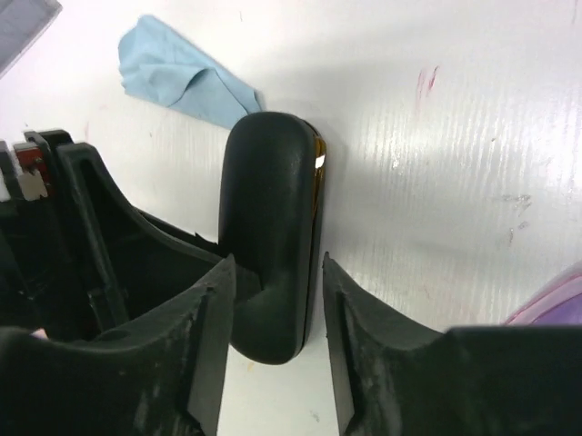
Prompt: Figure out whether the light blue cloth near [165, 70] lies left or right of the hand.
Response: left

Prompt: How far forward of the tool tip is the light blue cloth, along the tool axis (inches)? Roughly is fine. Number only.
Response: 7

